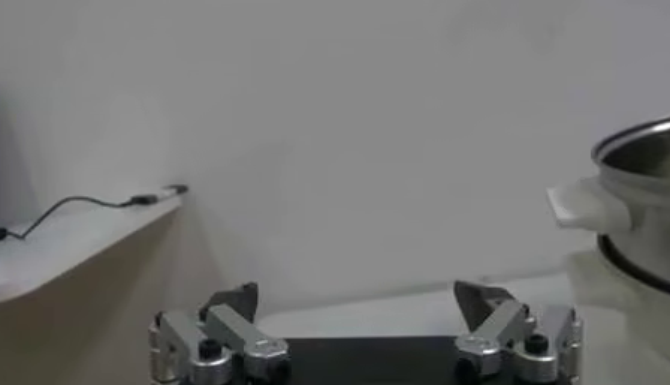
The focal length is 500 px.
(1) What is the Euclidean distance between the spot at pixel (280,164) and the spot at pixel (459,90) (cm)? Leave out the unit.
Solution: 28
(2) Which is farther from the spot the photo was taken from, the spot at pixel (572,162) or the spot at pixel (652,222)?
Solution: spot at pixel (572,162)
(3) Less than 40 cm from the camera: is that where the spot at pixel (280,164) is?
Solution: no
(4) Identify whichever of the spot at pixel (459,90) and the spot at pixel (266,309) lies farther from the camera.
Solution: spot at pixel (266,309)
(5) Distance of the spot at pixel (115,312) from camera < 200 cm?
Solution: yes
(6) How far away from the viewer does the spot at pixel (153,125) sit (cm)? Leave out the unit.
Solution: 75
